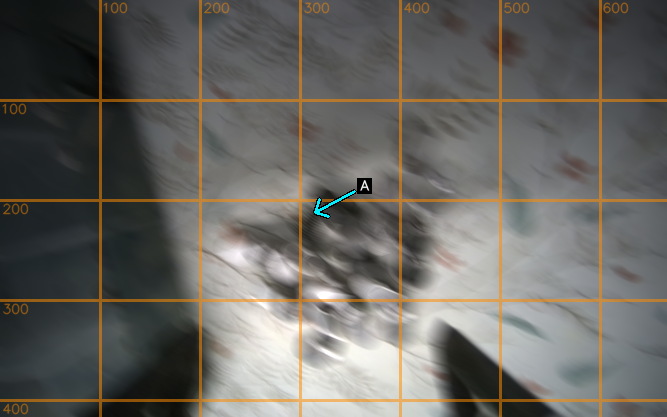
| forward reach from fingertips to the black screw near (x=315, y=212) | 7.2 centimeters |
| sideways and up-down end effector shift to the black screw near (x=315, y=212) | Left by 0.3 centimeters and up by 1.4 centimeters |
